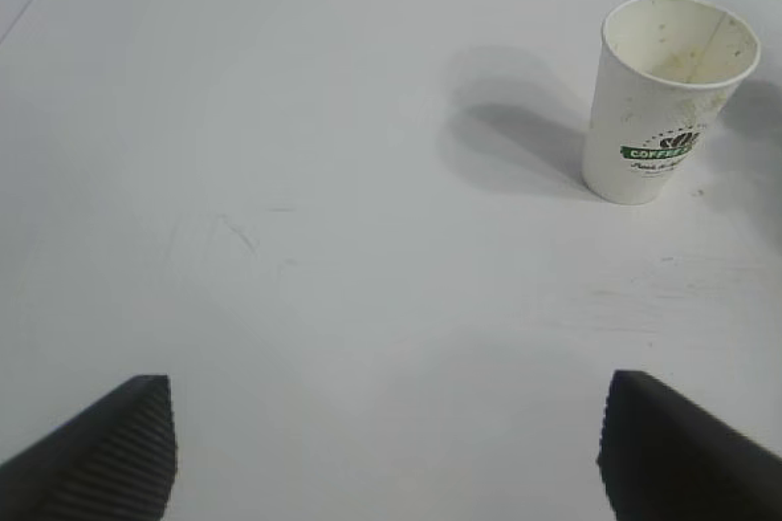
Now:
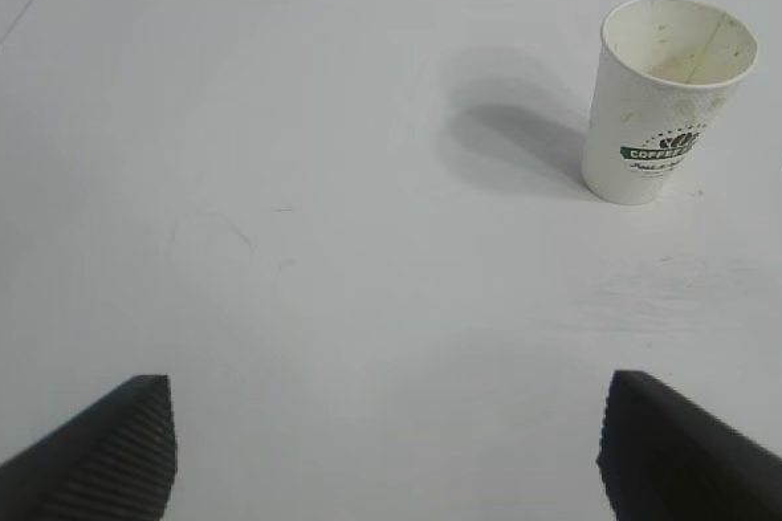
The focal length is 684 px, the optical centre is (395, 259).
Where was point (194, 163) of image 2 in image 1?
[194, 163]
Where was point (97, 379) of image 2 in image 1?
[97, 379]
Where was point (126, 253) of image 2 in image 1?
[127, 253]
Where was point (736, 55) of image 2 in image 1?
[737, 54]
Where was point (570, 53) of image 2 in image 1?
[571, 53]
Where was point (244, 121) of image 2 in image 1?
[245, 120]
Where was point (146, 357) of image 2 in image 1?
[146, 356]
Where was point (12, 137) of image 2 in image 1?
[13, 136]
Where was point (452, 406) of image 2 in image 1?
[452, 406]
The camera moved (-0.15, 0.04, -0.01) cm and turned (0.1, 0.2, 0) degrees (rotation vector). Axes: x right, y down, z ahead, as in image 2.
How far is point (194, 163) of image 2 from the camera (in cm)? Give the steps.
In image 1: (194, 163)
Lens distortion: small
Corrected for the turn = (194, 163) rotated by (-0.1, -0.2, 0) degrees = (191, 164)
Disparity in x = 191 - 194 = -3 px, too small to triangulate
Estimated depth ≈ 49.6 cm
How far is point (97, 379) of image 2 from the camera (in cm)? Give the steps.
In image 1: (97, 379)
Lens distortion: small
Corrected for the turn = (97, 379) rotated by (-0.1, -0.2, 0) degrees = (94, 380)
Disparity in x = 94 - 97 = -3 px, too small to triangulate
Estimated depth ≈ 39.6 cm
